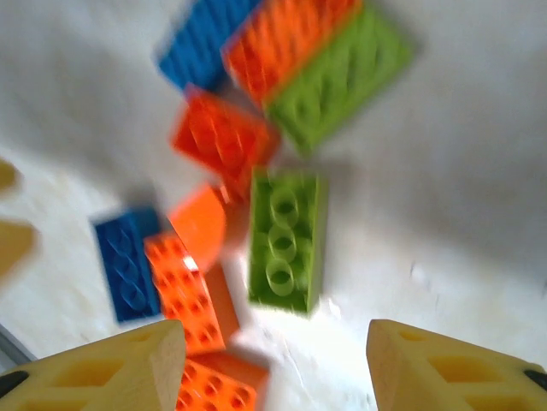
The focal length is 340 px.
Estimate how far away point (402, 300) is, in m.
0.157
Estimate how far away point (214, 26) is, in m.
0.163
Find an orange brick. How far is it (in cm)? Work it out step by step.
Location: (197, 299)
Edge pixels: (175, 234), (210, 350)
Size in pixels = √((210 − 175)² + (350 − 234)²) = 121 px
Actual size ≈ 6.3 cm
Depth = focal length × actual size ÷ size in pixels = 340 × 6.3 ÷ 121 = 17.7 cm
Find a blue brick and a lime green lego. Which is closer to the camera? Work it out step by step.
Blue brick: at (122, 235), depth ≈ 19.0 cm
Lime green lego: at (287, 201), depth ≈ 15.5 cm
Compare the depths: 15.5 < 19.0
Closer to the camera: lime green lego
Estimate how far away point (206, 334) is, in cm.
17.7
